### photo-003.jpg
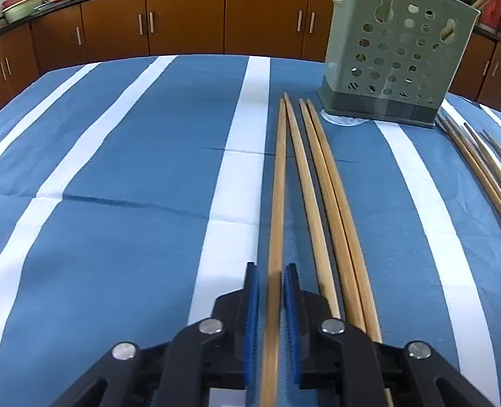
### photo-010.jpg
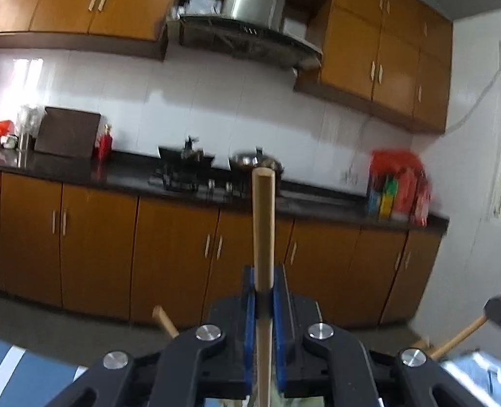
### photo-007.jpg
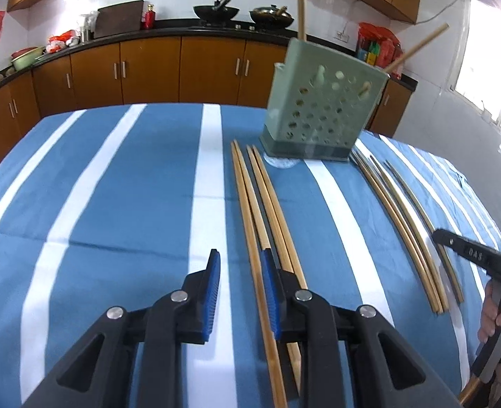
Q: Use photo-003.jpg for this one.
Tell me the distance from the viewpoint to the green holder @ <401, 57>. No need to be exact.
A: About 20 centimetres
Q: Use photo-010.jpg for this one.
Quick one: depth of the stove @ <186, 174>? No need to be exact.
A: About 158 centimetres
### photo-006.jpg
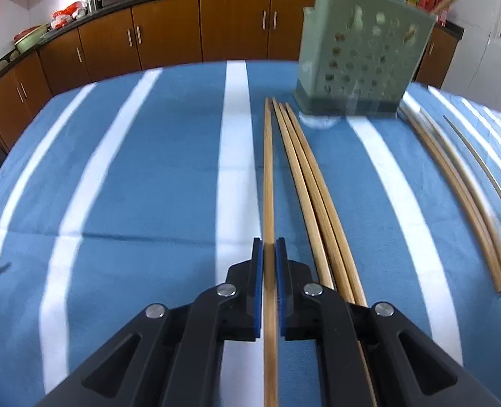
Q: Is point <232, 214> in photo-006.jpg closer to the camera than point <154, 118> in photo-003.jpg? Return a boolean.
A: True
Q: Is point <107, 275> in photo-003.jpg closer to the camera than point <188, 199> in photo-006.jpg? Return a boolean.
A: True
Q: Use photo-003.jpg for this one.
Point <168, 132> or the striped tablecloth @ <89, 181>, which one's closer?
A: The striped tablecloth @ <89, 181>
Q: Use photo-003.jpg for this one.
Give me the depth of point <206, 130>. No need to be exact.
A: About 22 centimetres
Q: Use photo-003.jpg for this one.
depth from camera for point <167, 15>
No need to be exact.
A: About 107 centimetres
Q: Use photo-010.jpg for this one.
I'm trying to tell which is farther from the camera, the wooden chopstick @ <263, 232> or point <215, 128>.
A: Point <215, 128>
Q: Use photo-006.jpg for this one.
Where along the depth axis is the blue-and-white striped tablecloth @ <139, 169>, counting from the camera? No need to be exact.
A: About 18 centimetres
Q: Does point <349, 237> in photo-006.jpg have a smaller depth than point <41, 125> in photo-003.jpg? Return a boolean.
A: True
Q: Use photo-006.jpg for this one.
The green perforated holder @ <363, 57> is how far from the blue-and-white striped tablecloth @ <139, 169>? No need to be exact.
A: About 23 centimetres
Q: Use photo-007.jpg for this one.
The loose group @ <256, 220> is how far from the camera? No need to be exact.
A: About 18 centimetres
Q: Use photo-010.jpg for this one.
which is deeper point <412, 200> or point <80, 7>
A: Point <412, 200>
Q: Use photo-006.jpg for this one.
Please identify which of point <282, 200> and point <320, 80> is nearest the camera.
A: Point <282, 200>
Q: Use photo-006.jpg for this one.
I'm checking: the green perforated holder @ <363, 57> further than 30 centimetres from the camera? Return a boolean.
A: False
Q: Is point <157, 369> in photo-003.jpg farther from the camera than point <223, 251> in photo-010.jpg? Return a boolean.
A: False
